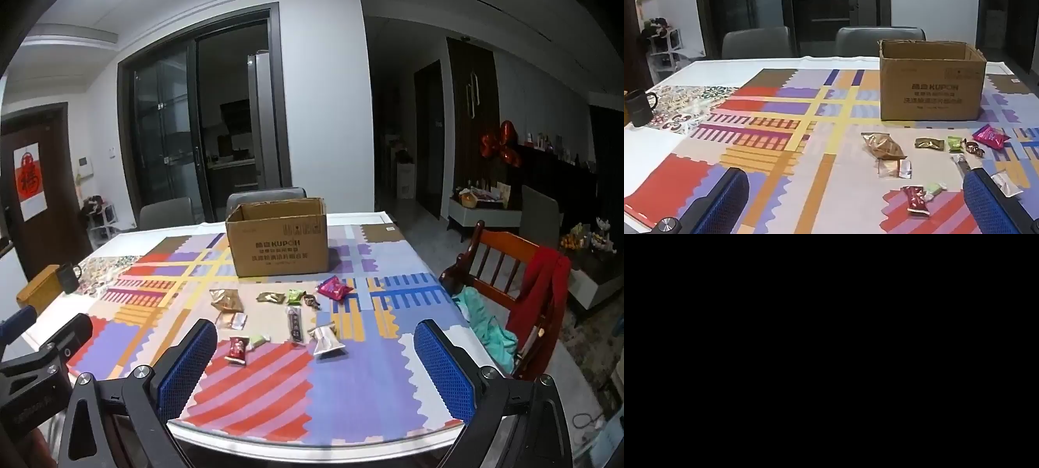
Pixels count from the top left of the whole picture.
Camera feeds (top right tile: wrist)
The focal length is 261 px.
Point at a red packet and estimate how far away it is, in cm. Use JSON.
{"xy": [917, 200], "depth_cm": 36.0}
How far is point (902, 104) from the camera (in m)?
0.57
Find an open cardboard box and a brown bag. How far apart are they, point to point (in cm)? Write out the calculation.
Open cardboard box: at (929, 83), depth ≈ 53.7 cm
Brown bag: at (885, 144), depth ≈ 46.3 cm
Gap across the image ≈ 15.4 cm
Depth gap = 53.7 - 46.3 = 7.4 cm
Straight-line distance = √(gap across the image² + depth gap²) = √(15.4² + 7.4²) = 17.1 cm
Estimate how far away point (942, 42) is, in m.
0.64
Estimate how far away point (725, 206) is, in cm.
8.4
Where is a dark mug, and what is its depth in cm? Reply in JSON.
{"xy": [640, 107], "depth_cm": 59.1}
